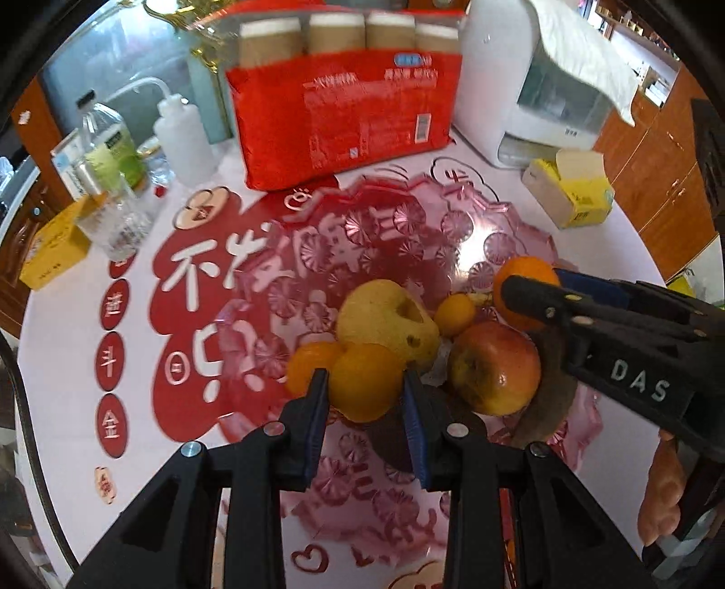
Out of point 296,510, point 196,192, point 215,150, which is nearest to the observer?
point 296,510

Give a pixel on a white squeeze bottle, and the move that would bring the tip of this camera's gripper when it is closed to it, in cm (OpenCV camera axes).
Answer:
(181, 136), offset (-21.6, -24.1, 10.7)

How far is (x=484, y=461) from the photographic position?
0.067 m

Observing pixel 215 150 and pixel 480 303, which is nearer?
pixel 480 303

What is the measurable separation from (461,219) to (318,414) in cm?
20.1

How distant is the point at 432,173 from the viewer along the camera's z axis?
1.056 ft

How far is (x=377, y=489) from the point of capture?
0.569 feet

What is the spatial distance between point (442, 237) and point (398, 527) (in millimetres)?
242

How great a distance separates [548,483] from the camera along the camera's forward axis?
0.171 feet

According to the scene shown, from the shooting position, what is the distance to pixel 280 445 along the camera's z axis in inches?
2.89

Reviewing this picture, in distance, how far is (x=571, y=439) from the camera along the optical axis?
0.615 feet

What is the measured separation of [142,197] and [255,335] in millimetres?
333

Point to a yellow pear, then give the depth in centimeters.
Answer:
(385, 317), 16.3 centimeters

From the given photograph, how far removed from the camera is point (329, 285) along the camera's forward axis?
0.215m

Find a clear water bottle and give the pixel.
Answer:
(113, 150)

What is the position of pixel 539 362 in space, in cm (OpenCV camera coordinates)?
(12.3, 3.8, 16.1)

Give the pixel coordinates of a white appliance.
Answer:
(535, 91)

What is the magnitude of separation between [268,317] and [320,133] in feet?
0.653

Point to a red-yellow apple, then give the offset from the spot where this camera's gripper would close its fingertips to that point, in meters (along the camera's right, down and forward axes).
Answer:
(494, 367), offset (0.083, 0.002, 0.025)

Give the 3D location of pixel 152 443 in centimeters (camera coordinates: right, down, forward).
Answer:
(-18.1, 11.8, 17.0)

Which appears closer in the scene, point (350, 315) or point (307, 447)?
point (307, 447)

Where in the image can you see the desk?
[73, 326]

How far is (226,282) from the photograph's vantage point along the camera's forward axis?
0.240m
